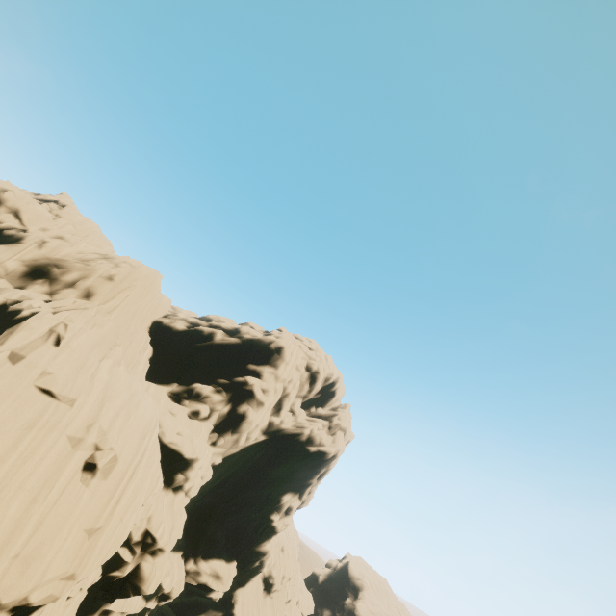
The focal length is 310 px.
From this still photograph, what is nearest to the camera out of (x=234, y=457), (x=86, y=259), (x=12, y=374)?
(x=12, y=374)

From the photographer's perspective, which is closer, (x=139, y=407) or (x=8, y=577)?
(x=8, y=577)

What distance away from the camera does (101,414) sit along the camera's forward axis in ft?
53.9

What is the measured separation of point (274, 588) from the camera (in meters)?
45.3

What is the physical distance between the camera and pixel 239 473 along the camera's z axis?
121 feet

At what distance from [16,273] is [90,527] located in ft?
58.8

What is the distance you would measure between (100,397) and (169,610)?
47.1m

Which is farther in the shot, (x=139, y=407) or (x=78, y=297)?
(x=78, y=297)

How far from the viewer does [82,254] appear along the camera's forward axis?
2688cm

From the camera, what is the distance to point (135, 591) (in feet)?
68.8

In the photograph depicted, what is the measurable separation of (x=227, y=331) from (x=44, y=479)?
23.7 meters

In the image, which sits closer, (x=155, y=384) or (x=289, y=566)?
(x=155, y=384)

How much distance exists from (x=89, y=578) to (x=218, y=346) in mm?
20121

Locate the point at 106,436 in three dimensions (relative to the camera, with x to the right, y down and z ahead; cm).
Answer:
(-1054, 671, 1609)

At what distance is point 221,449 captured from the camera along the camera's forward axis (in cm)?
3144

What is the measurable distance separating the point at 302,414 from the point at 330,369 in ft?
24.5

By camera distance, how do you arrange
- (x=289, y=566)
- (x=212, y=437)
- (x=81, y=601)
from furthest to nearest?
(x=289, y=566), (x=212, y=437), (x=81, y=601)

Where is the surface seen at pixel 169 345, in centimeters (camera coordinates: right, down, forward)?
(-1533, 411, 3419)

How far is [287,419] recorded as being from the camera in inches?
1503

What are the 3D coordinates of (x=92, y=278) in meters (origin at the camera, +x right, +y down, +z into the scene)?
(-16.75, -2.29, 23.98)

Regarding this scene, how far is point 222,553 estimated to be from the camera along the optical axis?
37.9 metres

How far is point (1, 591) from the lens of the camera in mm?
11484

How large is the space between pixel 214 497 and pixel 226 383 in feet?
53.0
